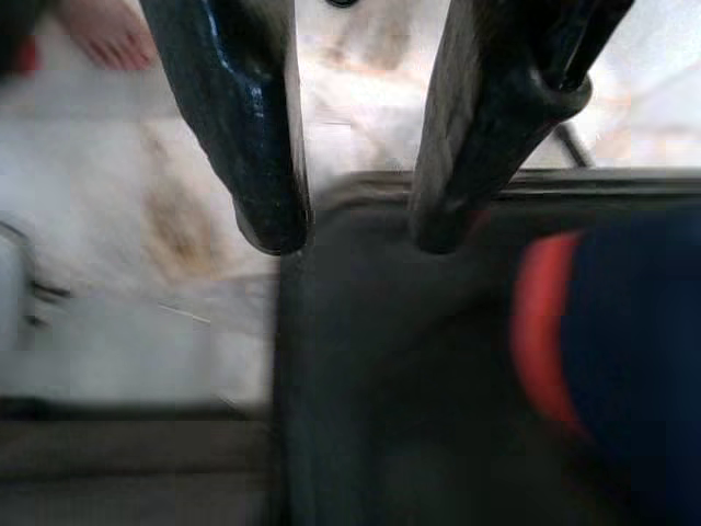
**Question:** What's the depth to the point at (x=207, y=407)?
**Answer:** About 0.837 m

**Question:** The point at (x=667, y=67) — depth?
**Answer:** About 0.624 m

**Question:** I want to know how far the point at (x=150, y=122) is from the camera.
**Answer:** About 0.621 m

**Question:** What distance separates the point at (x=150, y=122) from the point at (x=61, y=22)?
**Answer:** About 0.149 m

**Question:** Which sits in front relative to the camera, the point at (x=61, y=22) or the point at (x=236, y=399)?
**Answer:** The point at (x=61, y=22)

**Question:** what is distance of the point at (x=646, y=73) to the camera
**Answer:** About 0.623 m

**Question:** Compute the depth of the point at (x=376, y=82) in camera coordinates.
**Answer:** About 0.619 m

